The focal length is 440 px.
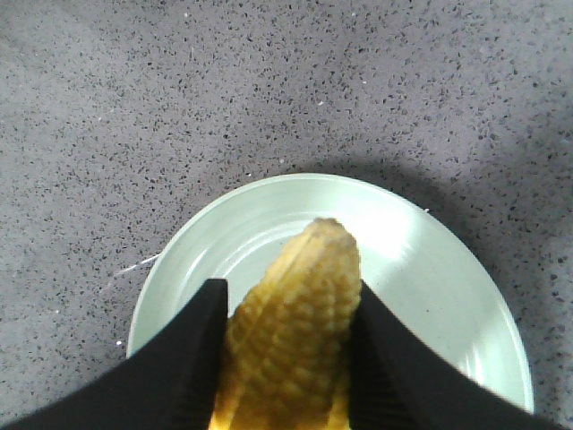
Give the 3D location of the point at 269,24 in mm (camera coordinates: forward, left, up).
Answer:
(256, 9, 101)

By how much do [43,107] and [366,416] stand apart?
0.967 ft

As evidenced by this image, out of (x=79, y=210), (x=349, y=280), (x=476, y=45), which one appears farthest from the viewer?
(x=79, y=210)

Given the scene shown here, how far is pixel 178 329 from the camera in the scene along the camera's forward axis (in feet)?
0.29

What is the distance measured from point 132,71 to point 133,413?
0.848 feet

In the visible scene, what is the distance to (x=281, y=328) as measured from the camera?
0.10m

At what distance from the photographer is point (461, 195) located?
212 mm

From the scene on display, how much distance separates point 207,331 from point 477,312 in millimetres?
137

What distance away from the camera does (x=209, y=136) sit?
259mm

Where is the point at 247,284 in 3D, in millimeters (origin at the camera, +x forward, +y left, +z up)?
(235, 21, -45)

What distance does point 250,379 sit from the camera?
98 mm

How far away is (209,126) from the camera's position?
0.26m

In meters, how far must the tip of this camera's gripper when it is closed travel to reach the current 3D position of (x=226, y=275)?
0.12

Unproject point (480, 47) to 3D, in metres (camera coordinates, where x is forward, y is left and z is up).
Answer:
(0.219, -0.095, 0.075)

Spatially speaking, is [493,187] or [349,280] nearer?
[349,280]

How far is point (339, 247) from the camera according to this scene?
10.1cm

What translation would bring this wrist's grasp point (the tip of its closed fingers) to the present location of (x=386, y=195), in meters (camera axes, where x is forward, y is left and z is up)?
(0.078, -0.044, 0.032)

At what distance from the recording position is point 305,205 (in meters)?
0.22

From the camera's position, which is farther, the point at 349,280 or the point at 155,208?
the point at 155,208

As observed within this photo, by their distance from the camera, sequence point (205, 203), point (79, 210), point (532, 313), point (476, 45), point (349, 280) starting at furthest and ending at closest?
1. point (79, 210)
2. point (205, 203)
3. point (476, 45)
4. point (532, 313)
5. point (349, 280)

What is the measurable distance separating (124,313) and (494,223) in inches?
8.19

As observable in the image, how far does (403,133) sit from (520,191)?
6.0 centimetres

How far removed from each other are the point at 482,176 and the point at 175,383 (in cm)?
18.3

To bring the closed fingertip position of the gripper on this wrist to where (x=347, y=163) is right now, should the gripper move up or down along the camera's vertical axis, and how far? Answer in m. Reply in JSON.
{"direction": "up", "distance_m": 0.049}

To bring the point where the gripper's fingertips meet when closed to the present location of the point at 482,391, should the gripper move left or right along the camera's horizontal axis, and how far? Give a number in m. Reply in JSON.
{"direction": "right", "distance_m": 0.031}

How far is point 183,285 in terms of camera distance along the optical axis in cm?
23.9
